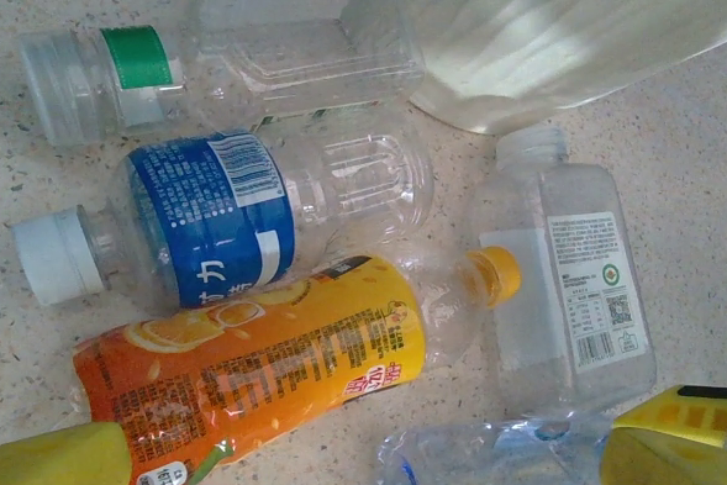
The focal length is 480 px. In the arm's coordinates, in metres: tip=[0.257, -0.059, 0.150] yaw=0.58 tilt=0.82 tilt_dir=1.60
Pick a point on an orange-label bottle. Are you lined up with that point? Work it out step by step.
Orange-label bottle: at (204, 384)
Spot straight below the gripper: (249, 415)
Gap right in the picture ≈ -0.016 m
Gap up in the picture ≈ 0.010 m
Picture right, in the arm's axes = (cos(yaw), sin(yaw)) = (cos(0.58), sin(0.58)) = (0.836, 0.548)
Picture up, in the arm's axes = (-sin(yaw), cos(yaw)) = (-0.548, 0.836)
Move = gap right · picture right + gap up · picture up = -0.016 · (0.836, 0.548) + 0.010 · (-0.548, 0.836) = (-0.019, 0.000) m
Goal = tip + move = (0.257, -0.059) + (-0.019, 0.000) = (0.238, -0.059) m
Length of the move = √((-0.019)² + 0.000²) = 0.019 m
Lined up (within 0.02 m)? 0.019 < 0.02, so yes
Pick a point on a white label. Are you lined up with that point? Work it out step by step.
White label: at (607, 335)
Spot straight below the gripper: (249, 415)
Gap right in the picture ≈ 0.201 m
Gap up in the picture ≈ 0.035 m
Picture right, in the arm's axes = (cos(yaw), sin(yaw)) = (cos(0.58), sin(0.58)) = (0.836, 0.548)
Picture up, in the arm's axes = (-sin(yaw), cos(yaw)) = (-0.548, 0.836)
Move = gap right · picture right + gap up · picture up = 0.201 · (0.836, 0.548) + 0.035 · (-0.548, 0.836) = (0.149, 0.139) m
Goal = tip + move = (0.257, -0.059) + (0.149, 0.139) = (0.406, 0.080) m
Length of the move = √(0.149² + 0.139²) = 0.204 m
Lined up (within 0.02 m)? 0.204 ≥ 0.02, so no
